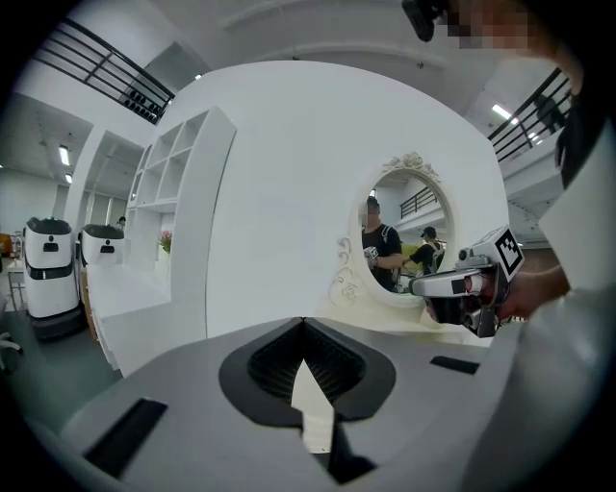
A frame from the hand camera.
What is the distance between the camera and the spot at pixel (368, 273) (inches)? 22.8
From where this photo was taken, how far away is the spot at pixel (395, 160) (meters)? 0.554
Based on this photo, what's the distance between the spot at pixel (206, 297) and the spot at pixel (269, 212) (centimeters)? 69.1
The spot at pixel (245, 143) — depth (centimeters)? 81.0
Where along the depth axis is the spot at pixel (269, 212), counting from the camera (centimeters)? 73.2
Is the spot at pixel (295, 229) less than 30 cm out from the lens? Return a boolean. false
